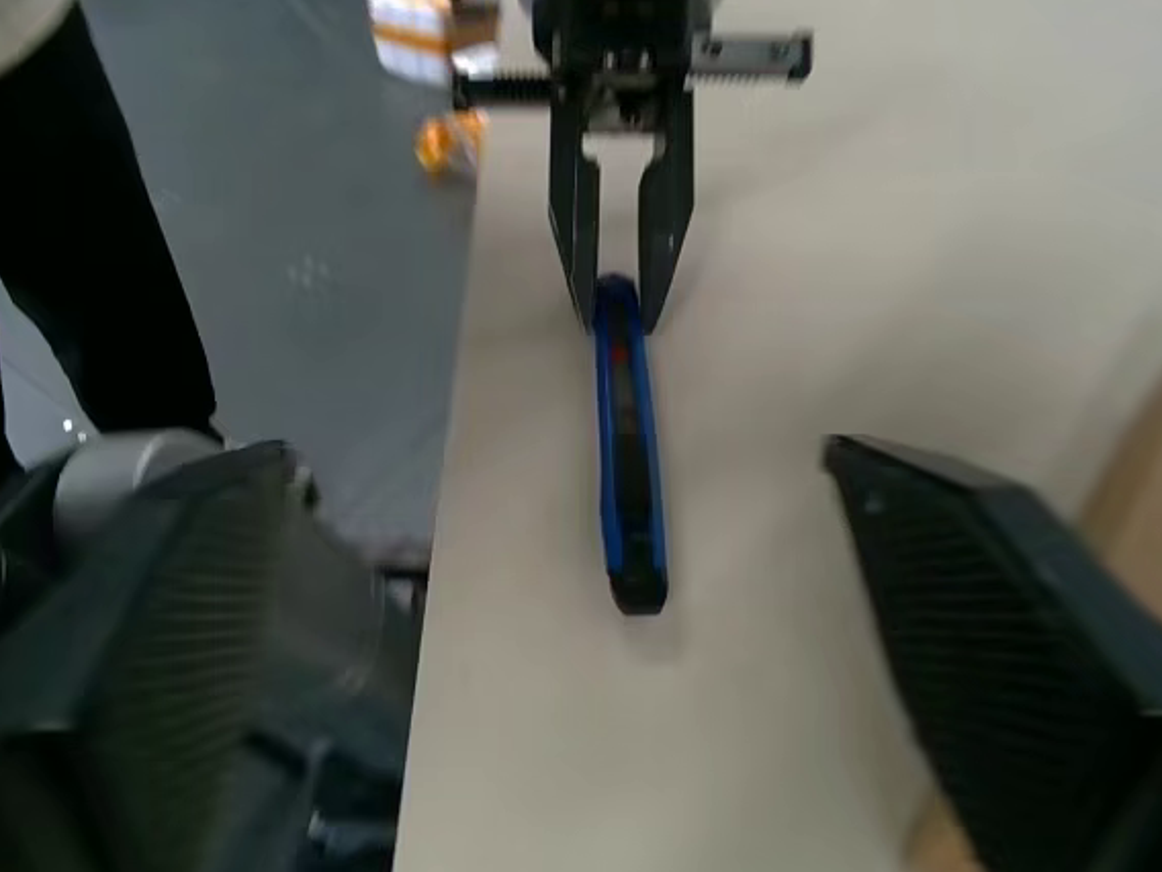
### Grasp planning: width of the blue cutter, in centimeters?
~1.4cm.

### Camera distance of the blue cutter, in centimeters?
~21.0cm.

